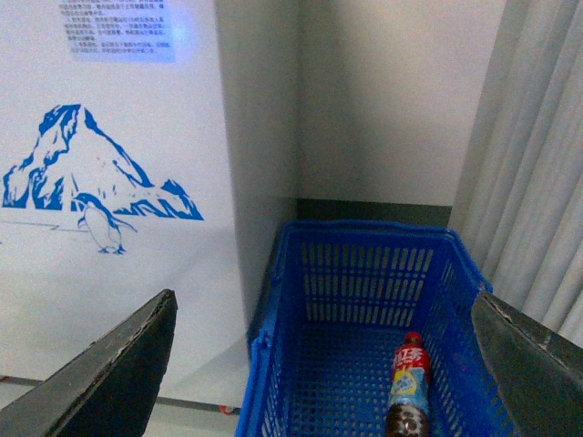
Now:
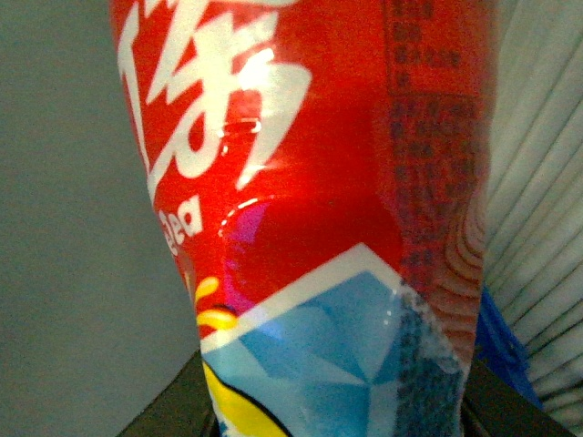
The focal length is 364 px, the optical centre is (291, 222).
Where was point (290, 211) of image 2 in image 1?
out of view
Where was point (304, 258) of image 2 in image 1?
out of view
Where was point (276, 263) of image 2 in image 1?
out of view
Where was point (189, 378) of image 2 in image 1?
on the gripper
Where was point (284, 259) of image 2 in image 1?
out of view
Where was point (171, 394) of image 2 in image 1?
on the gripper
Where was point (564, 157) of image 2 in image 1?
out of view
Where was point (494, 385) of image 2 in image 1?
on the gripper
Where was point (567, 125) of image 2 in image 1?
out of view
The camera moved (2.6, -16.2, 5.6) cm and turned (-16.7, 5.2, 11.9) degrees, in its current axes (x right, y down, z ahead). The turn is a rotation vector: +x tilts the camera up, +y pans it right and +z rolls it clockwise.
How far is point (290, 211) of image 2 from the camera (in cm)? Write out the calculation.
Match in image 1: out of view, so can't triangulate
Estimated depth ≈ 6.1 cm
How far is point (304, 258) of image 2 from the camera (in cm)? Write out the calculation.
Match in image 1: out of view, so can't triangulate
Estimated depth ≈ 6.2 cm
